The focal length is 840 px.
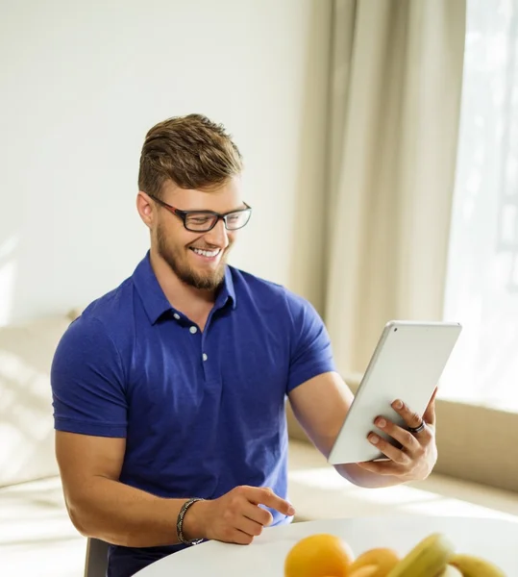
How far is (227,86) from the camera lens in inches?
136

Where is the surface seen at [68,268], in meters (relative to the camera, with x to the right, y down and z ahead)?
(-0.67, -0.07, 2.96)

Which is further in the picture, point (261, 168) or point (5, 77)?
point (261, 168)

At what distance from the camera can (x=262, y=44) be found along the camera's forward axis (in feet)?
11.8

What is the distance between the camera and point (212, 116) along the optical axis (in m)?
3.40

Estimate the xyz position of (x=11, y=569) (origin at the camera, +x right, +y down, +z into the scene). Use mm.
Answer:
(-574, 651, 1951)

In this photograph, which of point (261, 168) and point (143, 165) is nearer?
point (143, 165)

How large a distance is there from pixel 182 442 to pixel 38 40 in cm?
173

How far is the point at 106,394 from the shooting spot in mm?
1555

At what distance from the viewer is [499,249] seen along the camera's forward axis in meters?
3.46

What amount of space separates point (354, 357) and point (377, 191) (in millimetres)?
778

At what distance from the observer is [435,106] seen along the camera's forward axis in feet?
11.8

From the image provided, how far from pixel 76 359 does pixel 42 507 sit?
3.03ft

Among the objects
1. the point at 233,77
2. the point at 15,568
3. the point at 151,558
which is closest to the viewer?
the point at 151,558

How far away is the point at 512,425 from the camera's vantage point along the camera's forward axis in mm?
2662

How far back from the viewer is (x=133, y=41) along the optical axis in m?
3.09

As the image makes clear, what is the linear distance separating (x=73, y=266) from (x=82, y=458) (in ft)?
5.08

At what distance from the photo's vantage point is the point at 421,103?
11.8 ft

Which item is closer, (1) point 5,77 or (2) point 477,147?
(1) point 5,77

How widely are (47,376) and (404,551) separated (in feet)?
5.13

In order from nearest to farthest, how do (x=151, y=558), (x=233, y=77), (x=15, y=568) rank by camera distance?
1. (x=151, y=558)
2. (x=15, y=568)
3. (x=233, y=77)

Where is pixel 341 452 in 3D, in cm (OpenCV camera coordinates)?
(14, 27, 139)

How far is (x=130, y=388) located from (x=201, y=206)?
37cm
